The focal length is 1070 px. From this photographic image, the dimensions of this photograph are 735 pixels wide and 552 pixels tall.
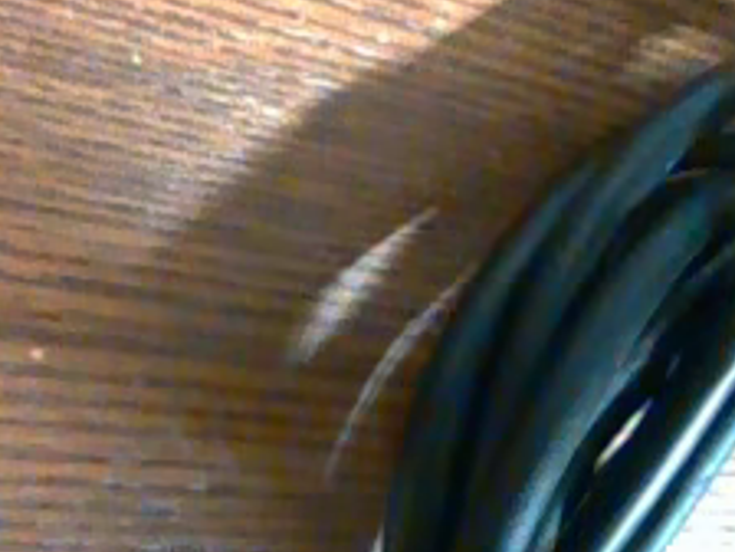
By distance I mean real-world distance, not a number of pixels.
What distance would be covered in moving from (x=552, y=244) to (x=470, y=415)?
0.060ft

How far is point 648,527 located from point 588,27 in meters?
0.051

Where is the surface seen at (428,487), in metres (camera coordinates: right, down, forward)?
(0.006, 0.019, 0.098)

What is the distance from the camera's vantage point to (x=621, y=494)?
9.9 centimetres

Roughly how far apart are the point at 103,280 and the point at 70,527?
0.022 m

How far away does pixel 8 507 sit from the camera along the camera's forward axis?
0.095 m

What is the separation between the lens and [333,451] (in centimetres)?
10.8

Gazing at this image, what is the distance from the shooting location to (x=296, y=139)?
0.099m

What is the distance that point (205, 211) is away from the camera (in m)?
0.096

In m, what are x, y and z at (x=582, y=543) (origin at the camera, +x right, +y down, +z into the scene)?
(0.020, 0.025, 0.099)

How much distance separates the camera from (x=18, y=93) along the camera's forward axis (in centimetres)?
8.7

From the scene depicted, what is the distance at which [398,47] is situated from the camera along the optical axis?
0.332 ft

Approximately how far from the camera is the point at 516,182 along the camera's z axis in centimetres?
11.1

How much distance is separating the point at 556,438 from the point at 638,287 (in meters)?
0.017

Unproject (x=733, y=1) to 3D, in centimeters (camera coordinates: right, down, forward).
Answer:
(4.2, -3.2, 11.8)

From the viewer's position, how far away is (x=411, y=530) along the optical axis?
97mm

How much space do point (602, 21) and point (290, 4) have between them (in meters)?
0.035
